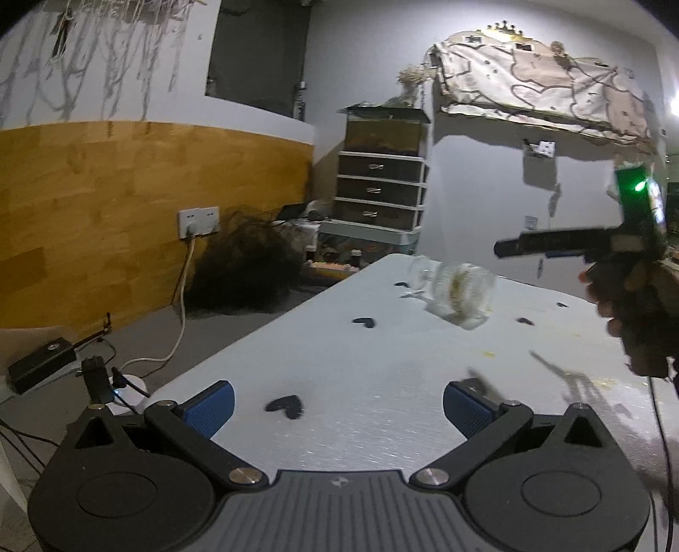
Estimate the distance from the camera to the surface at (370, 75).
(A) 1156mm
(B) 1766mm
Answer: (A) 1156mm
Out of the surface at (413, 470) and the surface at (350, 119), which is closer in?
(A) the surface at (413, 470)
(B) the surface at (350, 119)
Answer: (A) the surface at (413, 470)
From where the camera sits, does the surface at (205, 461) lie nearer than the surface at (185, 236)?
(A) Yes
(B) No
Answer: (A) Yes
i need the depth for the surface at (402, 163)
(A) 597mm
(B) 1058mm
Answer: (B) 1058mm
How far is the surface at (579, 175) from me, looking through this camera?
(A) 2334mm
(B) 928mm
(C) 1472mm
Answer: (B) 928mm
